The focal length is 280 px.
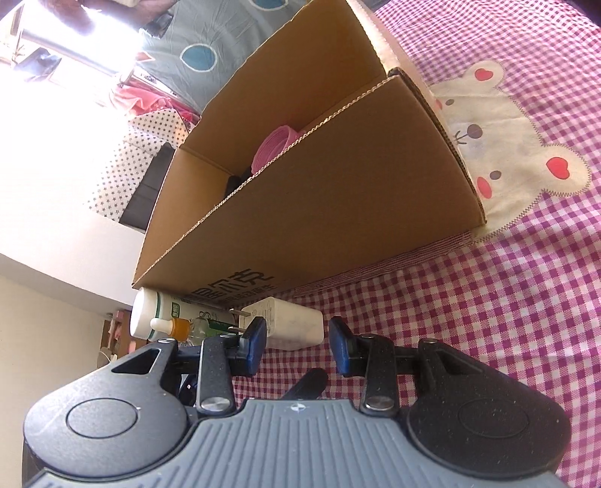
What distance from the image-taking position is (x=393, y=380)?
0.065 m

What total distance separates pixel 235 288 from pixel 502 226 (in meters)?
0.201

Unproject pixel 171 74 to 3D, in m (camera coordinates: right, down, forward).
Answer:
(-0.730, -1.054, 1.254)

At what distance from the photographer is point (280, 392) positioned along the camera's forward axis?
0.202m

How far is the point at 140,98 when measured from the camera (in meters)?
1.336

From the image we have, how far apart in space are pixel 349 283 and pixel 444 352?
11.2 centimetres

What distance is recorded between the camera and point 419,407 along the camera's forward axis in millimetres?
53

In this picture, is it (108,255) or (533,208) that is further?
(108,255)

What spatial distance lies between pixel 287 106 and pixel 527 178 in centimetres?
24.9

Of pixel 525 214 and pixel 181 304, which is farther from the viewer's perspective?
pixel 181 304

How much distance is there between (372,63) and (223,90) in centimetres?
16.0

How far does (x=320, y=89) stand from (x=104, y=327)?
1.426m

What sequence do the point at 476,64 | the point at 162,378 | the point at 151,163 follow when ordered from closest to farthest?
the point at 162,378
the point at 476,64
the point at 151,163

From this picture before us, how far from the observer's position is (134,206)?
3.147 ft

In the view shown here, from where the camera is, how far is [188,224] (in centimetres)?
32.0

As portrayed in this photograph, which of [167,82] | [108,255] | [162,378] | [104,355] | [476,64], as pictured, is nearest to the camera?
[162,378]

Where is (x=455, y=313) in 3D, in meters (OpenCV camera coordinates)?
(0.082, 0.030, 0.127)

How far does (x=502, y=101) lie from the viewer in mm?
132

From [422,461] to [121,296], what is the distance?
98.8 cm

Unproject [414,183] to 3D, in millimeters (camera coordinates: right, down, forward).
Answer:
(47, -29, 104)

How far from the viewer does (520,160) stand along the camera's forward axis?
11.8 cm

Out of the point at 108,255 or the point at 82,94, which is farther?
the point at 82,94

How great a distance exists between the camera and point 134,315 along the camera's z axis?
231 mm
